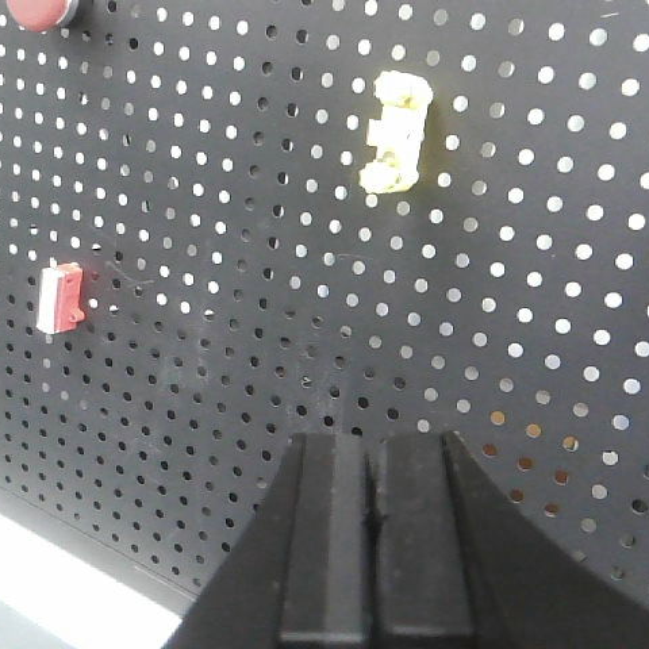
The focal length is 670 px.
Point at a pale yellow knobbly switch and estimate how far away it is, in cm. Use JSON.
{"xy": [395, 131], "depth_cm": 27.3}
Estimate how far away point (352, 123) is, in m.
0.308
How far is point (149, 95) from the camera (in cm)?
35.1
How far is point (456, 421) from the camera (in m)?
0.308
